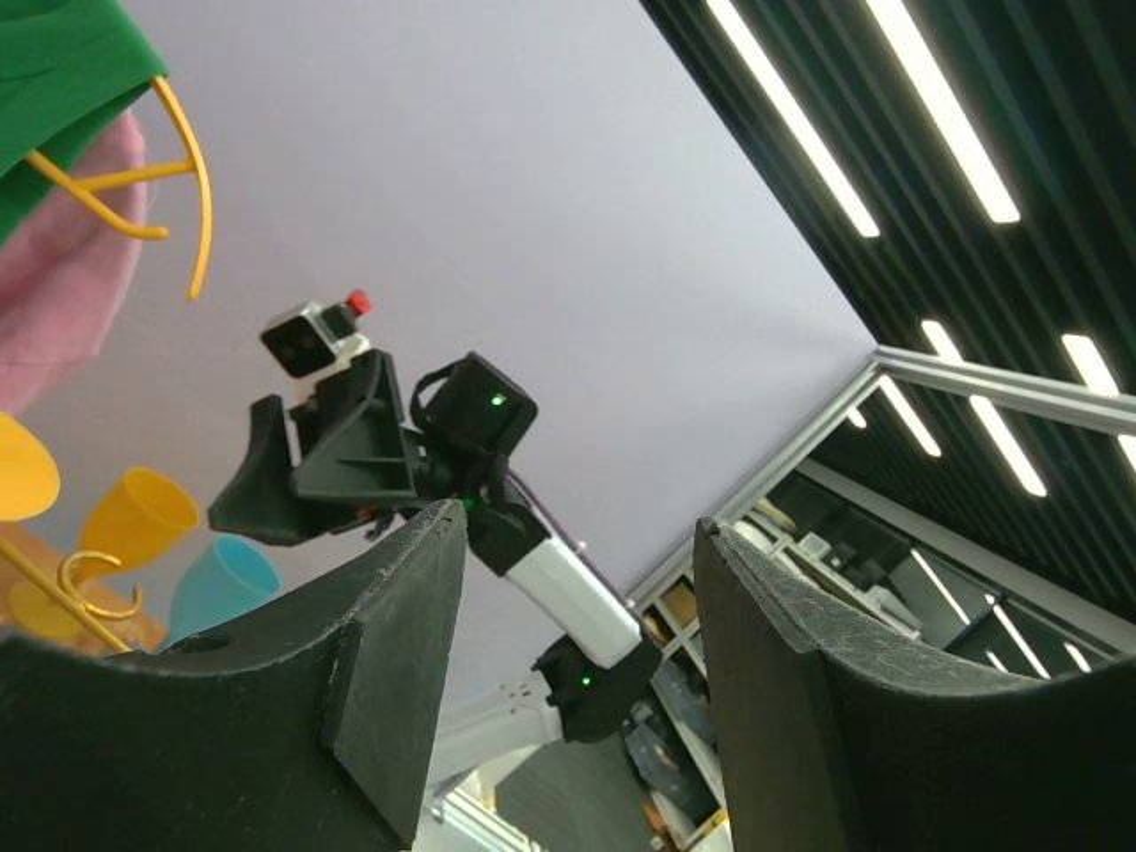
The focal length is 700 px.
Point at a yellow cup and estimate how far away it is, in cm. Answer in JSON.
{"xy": [148, 510], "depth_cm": 68.0}
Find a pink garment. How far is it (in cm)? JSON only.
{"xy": [68, 267], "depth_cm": 37.8}
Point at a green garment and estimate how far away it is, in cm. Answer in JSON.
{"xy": [77, 61], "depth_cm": 32.8}
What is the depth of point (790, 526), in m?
5.632
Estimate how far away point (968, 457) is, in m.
4.010
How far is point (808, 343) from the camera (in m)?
0.985
